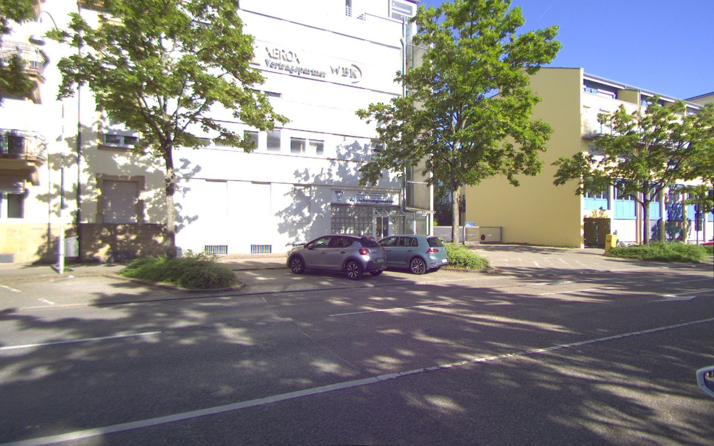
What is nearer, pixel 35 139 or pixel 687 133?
pixel 35 139

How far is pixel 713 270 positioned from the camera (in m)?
14.9

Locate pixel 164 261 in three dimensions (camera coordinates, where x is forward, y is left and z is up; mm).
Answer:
(11372, 6074, -1061)

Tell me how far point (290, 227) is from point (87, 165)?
9576 mm

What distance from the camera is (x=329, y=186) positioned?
843 inches

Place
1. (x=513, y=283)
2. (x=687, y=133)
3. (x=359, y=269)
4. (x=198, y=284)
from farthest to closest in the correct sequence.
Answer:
(x=687, y=133)
(x=359, y=269)
(x=513, y=283)
(x=198, y=284)

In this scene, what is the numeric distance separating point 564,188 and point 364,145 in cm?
1974

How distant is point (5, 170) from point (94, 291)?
414 inches

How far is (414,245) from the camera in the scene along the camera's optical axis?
14.2 metres

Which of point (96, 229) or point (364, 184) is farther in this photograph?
point (364, 184)

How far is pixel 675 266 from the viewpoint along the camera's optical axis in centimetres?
1697

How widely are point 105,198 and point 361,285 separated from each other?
526 inches

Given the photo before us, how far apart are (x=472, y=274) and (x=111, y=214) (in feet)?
52.7

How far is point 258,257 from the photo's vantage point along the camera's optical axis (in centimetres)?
1759

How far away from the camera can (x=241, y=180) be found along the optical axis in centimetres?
1917

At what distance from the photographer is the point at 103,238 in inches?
649

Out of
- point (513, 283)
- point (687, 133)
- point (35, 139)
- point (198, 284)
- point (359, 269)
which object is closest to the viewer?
point (198, 284)

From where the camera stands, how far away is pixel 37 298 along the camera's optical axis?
852 cm

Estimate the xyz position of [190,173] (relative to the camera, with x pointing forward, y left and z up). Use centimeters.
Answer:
(1806, 836, 250)

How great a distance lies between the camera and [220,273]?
1028cm

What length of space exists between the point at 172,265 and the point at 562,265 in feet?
52.5

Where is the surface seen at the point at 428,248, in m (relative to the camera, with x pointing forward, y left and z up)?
(13.89, -2.63, -0.83)

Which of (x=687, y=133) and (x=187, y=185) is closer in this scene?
(x=187, y=185)
